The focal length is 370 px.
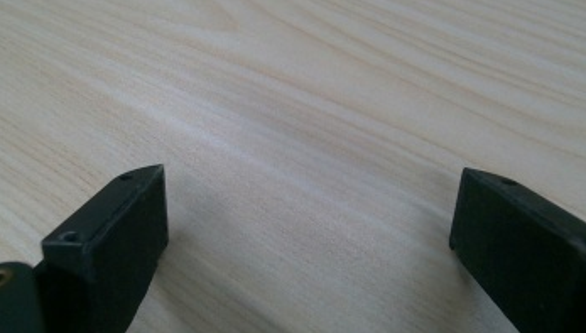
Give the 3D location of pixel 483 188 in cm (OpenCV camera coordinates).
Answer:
(4.0, 0.5, 8.0)

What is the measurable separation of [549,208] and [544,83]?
0.287 feet

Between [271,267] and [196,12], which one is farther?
[196,12]

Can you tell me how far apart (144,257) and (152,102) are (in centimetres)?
6.6

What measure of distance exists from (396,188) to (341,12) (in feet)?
0.26

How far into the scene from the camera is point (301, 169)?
11.5 cm

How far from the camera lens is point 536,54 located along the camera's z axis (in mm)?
142

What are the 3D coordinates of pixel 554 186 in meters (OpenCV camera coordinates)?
(0.080, 0.006, 0.116)

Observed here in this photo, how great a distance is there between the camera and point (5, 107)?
0.12m

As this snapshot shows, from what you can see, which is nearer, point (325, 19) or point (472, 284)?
point (472, 284)

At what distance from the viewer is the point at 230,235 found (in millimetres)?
104

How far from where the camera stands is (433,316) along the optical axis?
0.10 metres

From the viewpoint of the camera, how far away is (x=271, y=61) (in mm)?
135

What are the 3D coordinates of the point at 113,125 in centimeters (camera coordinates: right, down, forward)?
(-5.9, -1.3, 11.8)

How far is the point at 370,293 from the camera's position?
0.10 metres

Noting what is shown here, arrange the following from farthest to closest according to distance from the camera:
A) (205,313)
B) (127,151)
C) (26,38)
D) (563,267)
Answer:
(26,38), (127,151), (205,313), (563,267)

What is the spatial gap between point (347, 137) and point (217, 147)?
0.139 feet

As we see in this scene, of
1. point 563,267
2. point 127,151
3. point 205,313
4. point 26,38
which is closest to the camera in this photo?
point 563,267

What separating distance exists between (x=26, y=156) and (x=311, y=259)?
0.10 metres

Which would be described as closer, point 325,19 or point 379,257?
point 379,257

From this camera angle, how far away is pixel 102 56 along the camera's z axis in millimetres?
132

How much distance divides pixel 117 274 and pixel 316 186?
0.06 m

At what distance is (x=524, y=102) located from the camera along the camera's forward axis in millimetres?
131
